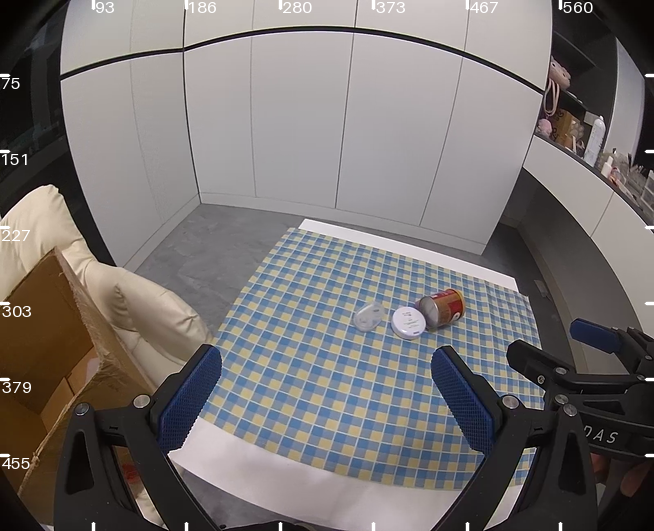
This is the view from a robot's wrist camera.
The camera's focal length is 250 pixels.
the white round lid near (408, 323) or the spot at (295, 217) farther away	The spot at (295, 217).
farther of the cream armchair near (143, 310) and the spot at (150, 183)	The spot at (150, 183).
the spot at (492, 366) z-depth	13.2 inches.
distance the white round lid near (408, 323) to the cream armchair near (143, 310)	16.3 inches.
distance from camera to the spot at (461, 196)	43.5 inches.
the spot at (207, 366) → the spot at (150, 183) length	52.9 inches.
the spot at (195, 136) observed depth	45.5 inches.
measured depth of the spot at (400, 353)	14.0 inches.
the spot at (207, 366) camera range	3.8 inches.
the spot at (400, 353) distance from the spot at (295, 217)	46.8 inches.
